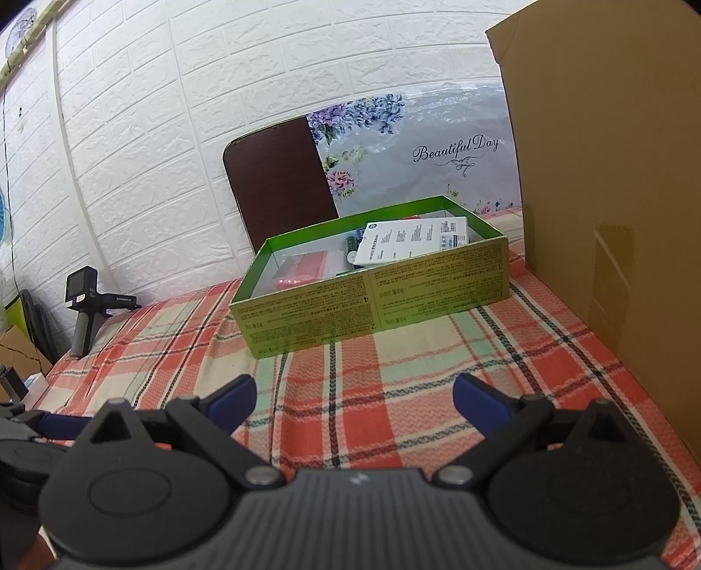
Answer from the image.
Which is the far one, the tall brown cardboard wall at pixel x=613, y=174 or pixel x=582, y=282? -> Pixel x=582, y=282, I'd say.
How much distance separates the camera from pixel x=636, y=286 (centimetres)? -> It's roughly 15.9 centimetres from the lens.
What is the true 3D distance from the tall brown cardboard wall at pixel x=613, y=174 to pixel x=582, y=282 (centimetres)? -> Around 10.6 centimetres, point to point.
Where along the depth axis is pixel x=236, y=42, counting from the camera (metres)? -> 0.414 metres.
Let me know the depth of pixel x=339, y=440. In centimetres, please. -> Around 21.2 centimetres.
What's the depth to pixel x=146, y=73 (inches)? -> Looks like 16.1 inches.
